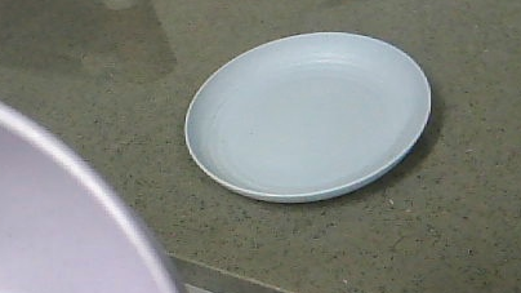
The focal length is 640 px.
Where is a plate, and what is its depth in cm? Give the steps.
Location: (304, 116)
Edge pixels: (186, 135), (429, 100)
Span in the image = √((429 − 186)² + (135 − 100)²) = 246 px
Physical span ≈ 22.1 cm
Depth = focal length × physical span ÷ span in the image = 640 × 22.1 ÷ 246 = 57.5 cm
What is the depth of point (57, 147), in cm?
11.5
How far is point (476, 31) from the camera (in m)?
0.66
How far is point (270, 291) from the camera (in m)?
0.52
